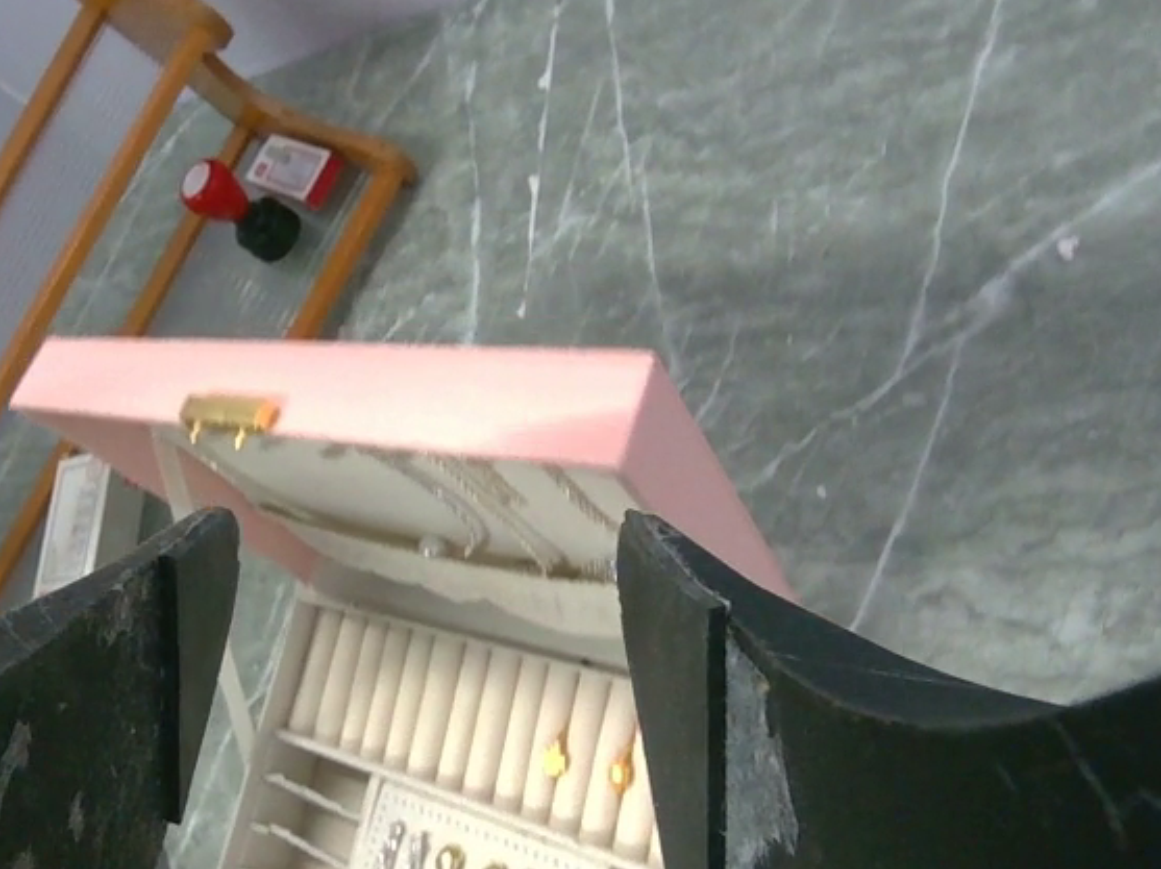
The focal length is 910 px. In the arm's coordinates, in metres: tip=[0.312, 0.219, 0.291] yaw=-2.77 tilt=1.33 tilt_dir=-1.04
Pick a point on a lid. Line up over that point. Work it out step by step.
Lid: pixel (276, 421)
Going straight down, the gripper lands at: (811, 703)
Gap right in the image ~ -0.072 m
Gap up in the image ~ 0.050 m
Image right, in the arm's axes = (cos(yaw), sin(yaw)) = (cos(-2.77), sin(-2.77)) = (-0.932, -0.363)
Image up, in the arm's axes = (-sin(yaw), cos(yaw)) = (0.363, -0.932)
Move = gap right * image right + gap up * image up = -0.072 * (-0.932, -0.363) + 0.050 * (0.363, -0.932) = (0.085, -0.020) m
Goal = tip + move = (0.312, 0.219) + (0.085, -0.020) = (0.397, 0.199) m
Distance to move = sqrt(0.085**2 + (-0.020)**2) = 0.087 m
Lined up already (within 0.02 m)? 0.087 >= 0.02, so no
